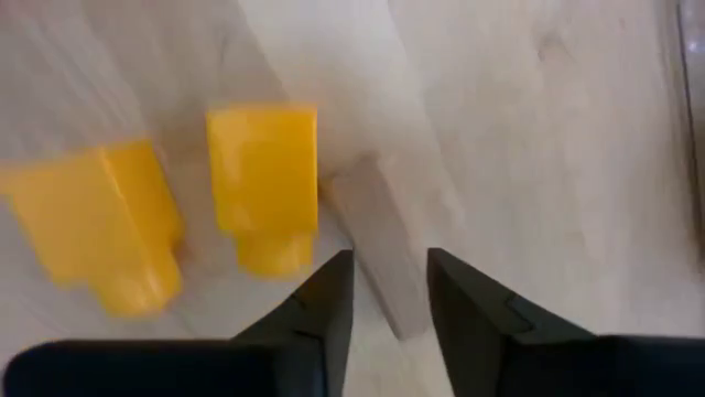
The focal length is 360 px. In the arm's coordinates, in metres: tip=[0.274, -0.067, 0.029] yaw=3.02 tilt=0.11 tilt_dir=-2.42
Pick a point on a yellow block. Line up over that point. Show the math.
Yellow block: pixel (91, 202)
Where the gripper would land: (373, 220)
Offset right in the picture: about -0.087 m
Offset up in the picture: about 0.019 m
Picture right, in the arm's axes = (cos(yaw), sin(yaw)) = (cos(3.02), sin(3.02)) = (-0.993, 0.121)
Picture up, in the arm's axes = (-sin(yaw), cos(yaw)) = (-0.121, -0.993)
Move = offset right * picture right + offset up * picture up = -0.087 * (-0.993, 0.121) + 0.019 * (-0.121, -0.993) = (0.084, -0.029) m
Target = tip + move = (0.274, -0.067) + (0.084, -0.029) = (0.358, -0.096) m
Distance to move = sqrt(0.084^2 + (-0.029)^2) = 0.089 m
Lined up to begin with (within 0.02 m)? 0.089 >= 0.02, so no
